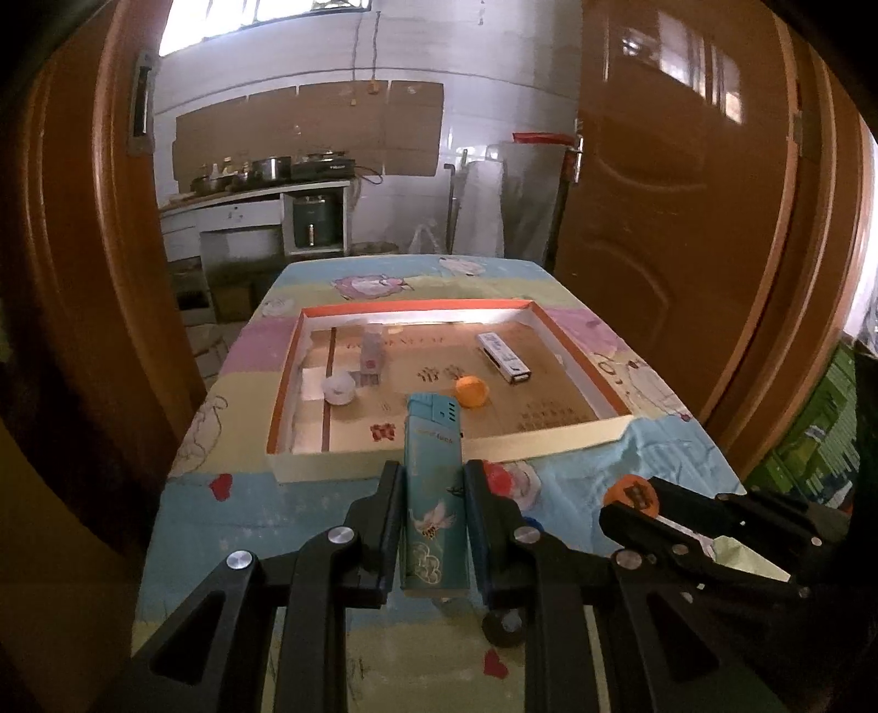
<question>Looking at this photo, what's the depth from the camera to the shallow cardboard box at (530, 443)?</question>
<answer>About 25.0 centimetres from the camera.</answer>
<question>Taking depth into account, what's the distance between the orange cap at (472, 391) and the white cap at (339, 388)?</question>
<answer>Around 12.1 centimetres, point to point.</answer>
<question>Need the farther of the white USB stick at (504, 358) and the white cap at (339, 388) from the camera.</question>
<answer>the white USB stick</answer>
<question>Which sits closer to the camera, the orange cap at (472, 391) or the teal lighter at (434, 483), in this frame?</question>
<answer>Should be the teal lighter.</answer>
